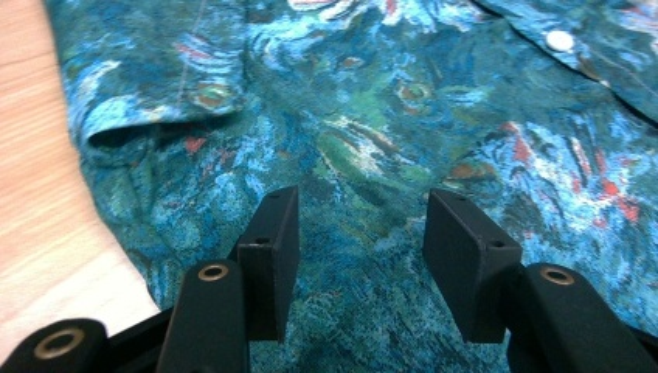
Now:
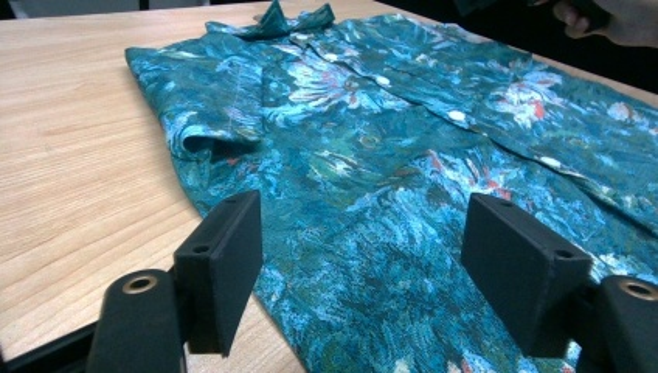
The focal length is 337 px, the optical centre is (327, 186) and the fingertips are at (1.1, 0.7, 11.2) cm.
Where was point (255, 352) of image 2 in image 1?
out of view
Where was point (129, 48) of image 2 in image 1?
out of view
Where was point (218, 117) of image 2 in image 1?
[161, 68]
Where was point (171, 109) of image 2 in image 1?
[75, 54]
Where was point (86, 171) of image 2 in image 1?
out of view
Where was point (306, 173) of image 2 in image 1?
[313, 166]
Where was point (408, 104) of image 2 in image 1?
[480, 15]
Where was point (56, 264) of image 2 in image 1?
out of view
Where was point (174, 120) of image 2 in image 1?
[77, 83]
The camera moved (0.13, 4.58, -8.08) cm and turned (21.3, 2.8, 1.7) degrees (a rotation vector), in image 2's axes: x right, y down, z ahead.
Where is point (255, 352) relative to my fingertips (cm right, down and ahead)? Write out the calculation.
Match in image 1: out of view, so can't triangulate
Depth by eye ≈ 11.7 cm
Right of the camera = (x − centre x) × depth / focal length = (255 − 327) × 11.7 / 337 = -2.5 cm
Down from the camera = (y − centre y) × depth / focal length = (352 − 186) × 11.7 / 337 = 5.8 cm
Offset = (right, down, depth) − fingertips = (-2.5, 5.8, 11.7) − (1.1, 0.7, 11.2) = (-3.6, 5.1, 0.5) cm
Would the fingertips close on that exact spot? no
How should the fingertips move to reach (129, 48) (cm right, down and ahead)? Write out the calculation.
Match in image 1: out of view, so can't triangulate
Depth by eye ≈ 27.0 cm
Right of the camera = (x − centre x) × depth / focal length = (129 − 327) × 27.0 / 337 = -15.9 cm
Down from the camera = (y − centre y) × depth / focal length = (48 − 186) × 27.0 / 337 = -11.1 cm
Offset = (right, down, depth) − fingertips = (-15.9, -11.1, 27.0) − (1.1, 0.7, 11.2) = (-17.0, -11.8, 15.8) cm
Would the fingertips close on that exact spot? no
